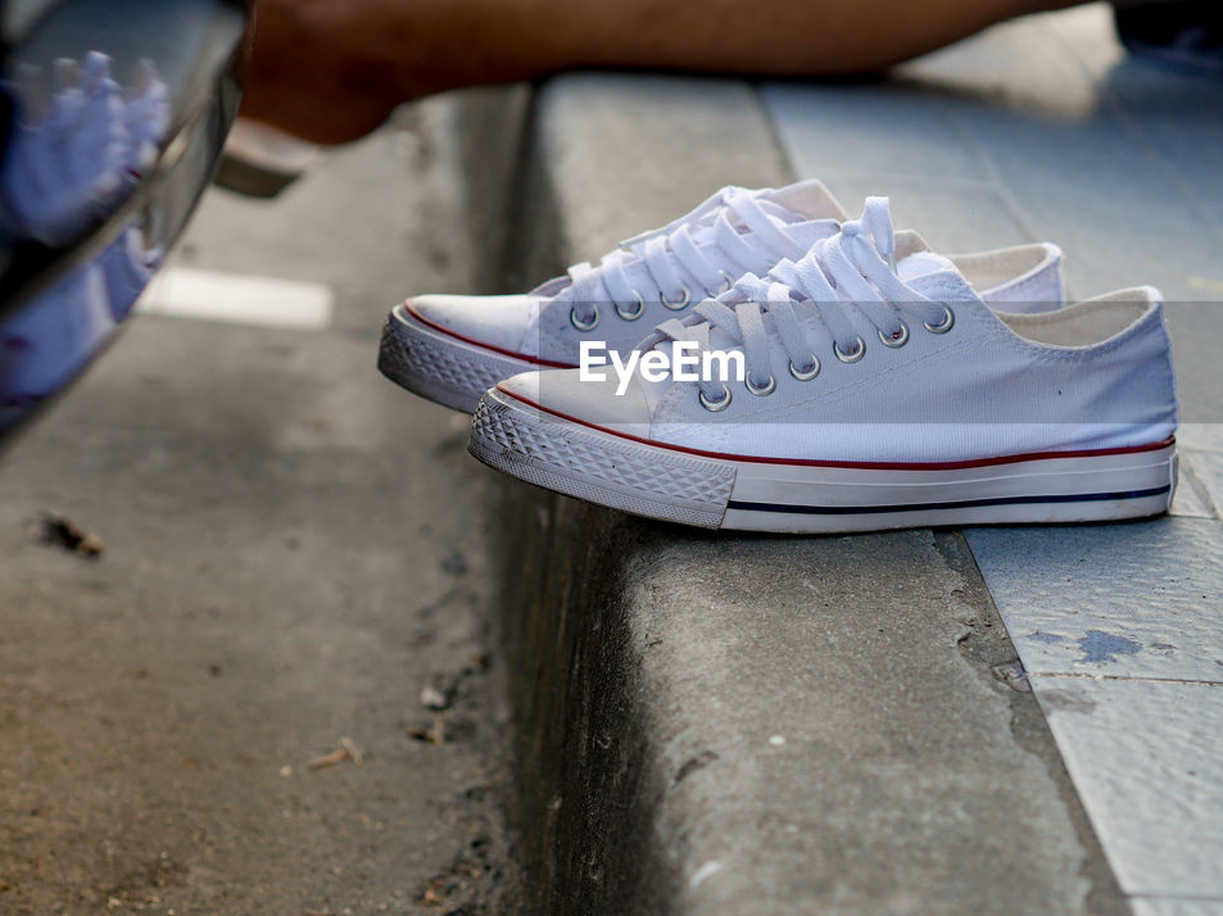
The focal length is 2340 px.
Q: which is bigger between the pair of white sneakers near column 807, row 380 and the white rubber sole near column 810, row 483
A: the pair of white sneakers
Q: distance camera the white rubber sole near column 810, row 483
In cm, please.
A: roughly 87.4 centimetres
